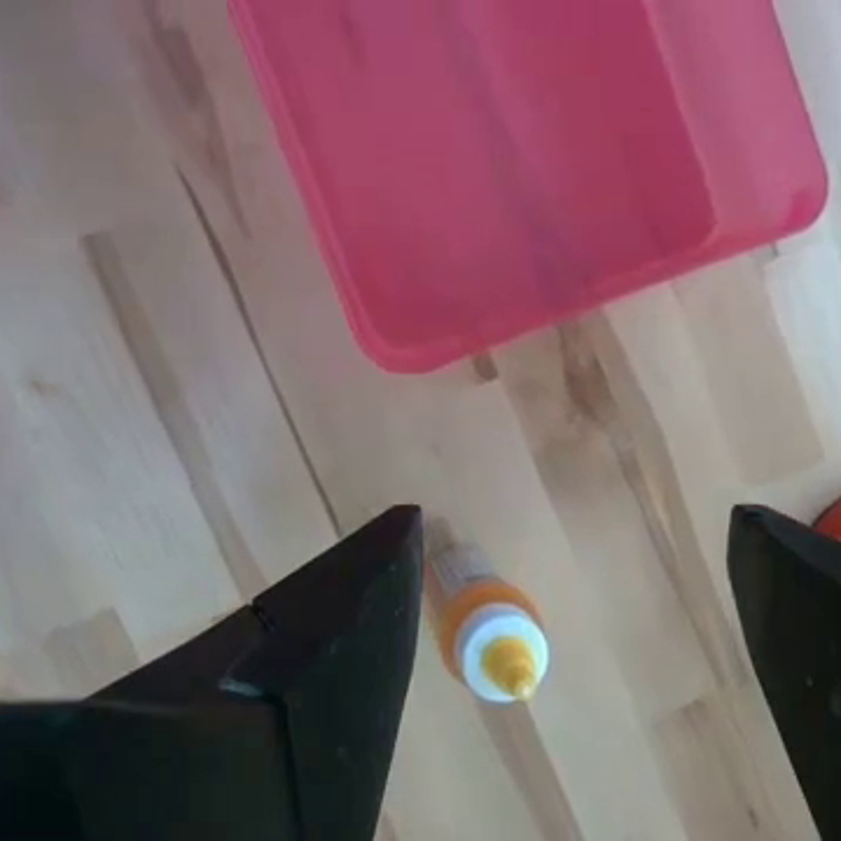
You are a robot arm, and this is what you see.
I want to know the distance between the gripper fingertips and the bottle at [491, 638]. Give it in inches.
~5.1 inches
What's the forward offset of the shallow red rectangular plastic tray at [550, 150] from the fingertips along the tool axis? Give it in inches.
~10.0 inches
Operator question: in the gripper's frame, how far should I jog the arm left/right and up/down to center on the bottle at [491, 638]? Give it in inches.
left: 0.8 inches, down: 3.3 inches
